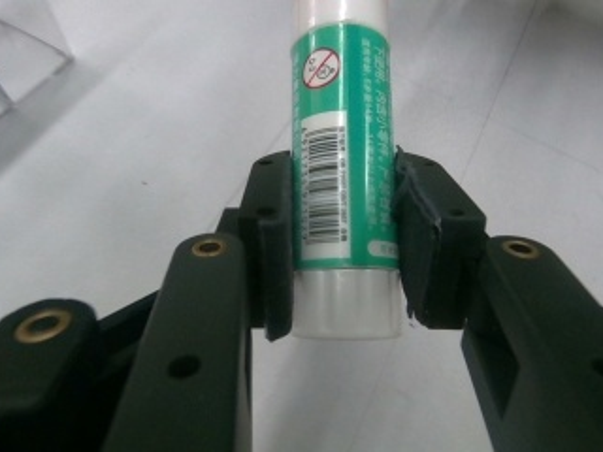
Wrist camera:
Q1. What's the depth to the spot at column 121, row 125?
[a] 42.7 cm
[b] 19.8 cm
A1. b

Q2. What's the camera depth reading for the spot at column 456, row 290?
[a] 4.7 cm
[b] 2.6 cm
[c] 8.3 cm
[d] 14.9 cm
A2. c

Q3. closer to camera: the spot at column 114, row 32 or the spot at column 130, row 196?
[a] the spot at column 114, row 32
[b] the spot at column 130, row 196
A3. b

